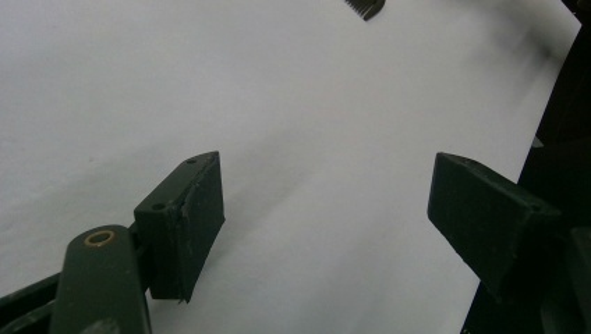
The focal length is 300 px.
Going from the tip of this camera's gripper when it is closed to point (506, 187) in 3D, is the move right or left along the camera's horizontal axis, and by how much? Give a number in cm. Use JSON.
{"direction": "right", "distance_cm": 4.3}

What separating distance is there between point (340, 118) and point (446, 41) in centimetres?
16.0

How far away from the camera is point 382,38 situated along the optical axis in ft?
0.760

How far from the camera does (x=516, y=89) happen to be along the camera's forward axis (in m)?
0.285

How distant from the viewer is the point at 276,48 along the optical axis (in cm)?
18.4

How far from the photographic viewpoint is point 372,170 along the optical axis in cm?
18.1

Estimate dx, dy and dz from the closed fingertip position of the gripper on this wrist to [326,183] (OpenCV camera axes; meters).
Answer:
(0.007, 0.007, 0.053)

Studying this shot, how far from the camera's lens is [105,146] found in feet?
0.415

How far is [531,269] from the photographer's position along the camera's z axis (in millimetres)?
69

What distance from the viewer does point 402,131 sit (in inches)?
7.99

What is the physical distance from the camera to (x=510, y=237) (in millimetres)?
70

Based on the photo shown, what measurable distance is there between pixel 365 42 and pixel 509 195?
0.590 ft

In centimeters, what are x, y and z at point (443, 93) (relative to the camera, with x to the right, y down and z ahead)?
(11.7, -5.8, 23.7)

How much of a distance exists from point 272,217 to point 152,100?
0.079 m

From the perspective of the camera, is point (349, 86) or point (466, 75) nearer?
point (349, 86)

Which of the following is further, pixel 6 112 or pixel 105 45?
pixel 105 45

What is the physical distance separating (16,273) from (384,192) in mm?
167

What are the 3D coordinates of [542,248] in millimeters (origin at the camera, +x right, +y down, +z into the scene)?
(56, 18, 67)

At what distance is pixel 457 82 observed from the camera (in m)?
0.251

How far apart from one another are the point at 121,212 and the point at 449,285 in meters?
0.176

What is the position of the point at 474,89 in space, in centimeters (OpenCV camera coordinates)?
(15.3, -6.6, 25.7)

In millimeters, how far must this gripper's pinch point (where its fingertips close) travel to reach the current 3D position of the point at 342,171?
62

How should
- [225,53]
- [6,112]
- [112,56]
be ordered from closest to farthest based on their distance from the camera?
[6,112] < [112,56] < [225,53]

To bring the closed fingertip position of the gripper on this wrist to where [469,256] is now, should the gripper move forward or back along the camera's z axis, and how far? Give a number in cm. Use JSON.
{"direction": "back", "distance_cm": 2.8}

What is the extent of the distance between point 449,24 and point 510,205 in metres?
0.272

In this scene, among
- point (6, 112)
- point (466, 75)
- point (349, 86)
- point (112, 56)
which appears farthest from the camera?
point (466, 75)

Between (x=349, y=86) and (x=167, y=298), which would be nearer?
(x=167, y=298)
